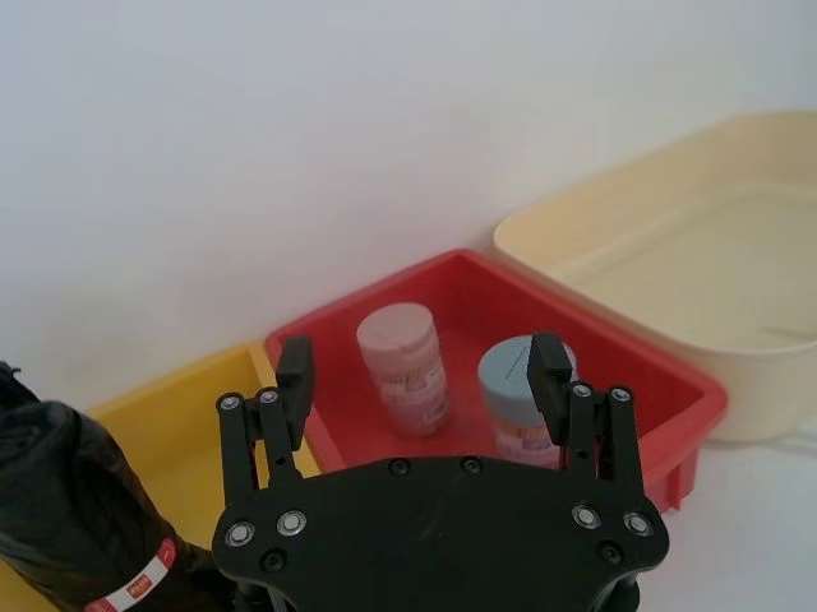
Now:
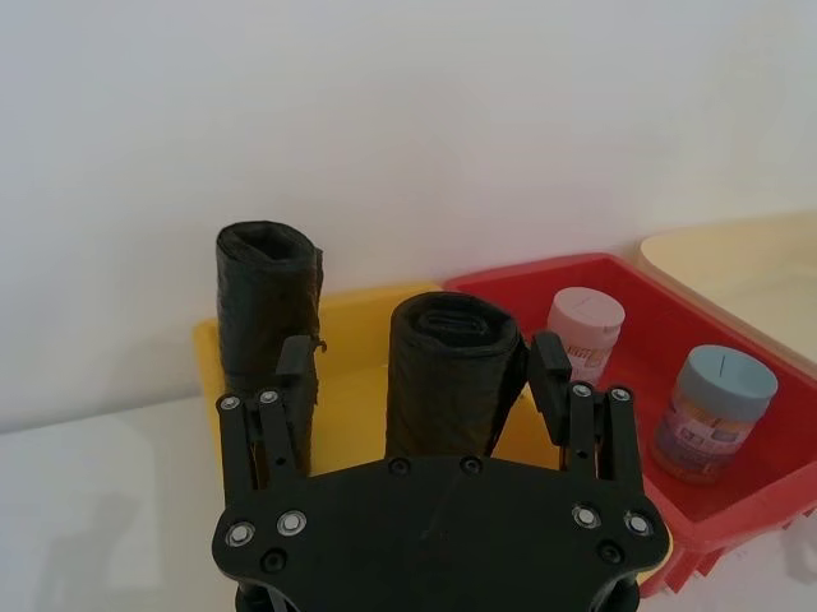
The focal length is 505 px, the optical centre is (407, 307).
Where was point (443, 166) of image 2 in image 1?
[196, 229]
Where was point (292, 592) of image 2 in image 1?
on the gripper
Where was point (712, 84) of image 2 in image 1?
[509, 40]
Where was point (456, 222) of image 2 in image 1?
[247, 276]
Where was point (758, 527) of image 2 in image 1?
hidden
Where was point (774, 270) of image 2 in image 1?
[701, 201]
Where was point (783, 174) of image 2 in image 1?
[662, 98]
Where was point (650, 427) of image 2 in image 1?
hidden
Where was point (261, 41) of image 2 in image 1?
out of view
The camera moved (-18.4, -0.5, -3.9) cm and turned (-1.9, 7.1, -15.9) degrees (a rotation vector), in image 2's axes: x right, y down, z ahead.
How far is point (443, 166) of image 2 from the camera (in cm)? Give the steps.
Match in image 1: (196, 229)
Lens distortion: small
Corrected for the turn = (196, 229) rotated by (1.9, -7.1, 15.9) degrees = (152, 139)
Parallax in x = 152 - 443 = -291 px
Pixels from centre = 152 - 407 = -255 px
Depth = (focal length × move right - pixels from centre × move ahead) / parallax = (505 × (-18.4) - (-255) × (-3.9)) / (-291) = (-9292 - 994.5) / (-291) = -10286.5 / (-291) = 35.3 cm
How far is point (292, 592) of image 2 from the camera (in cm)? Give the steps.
Match in image 1: it moves with the camera, so can't triangulate
Estimated depth ≈ 10.5 cm
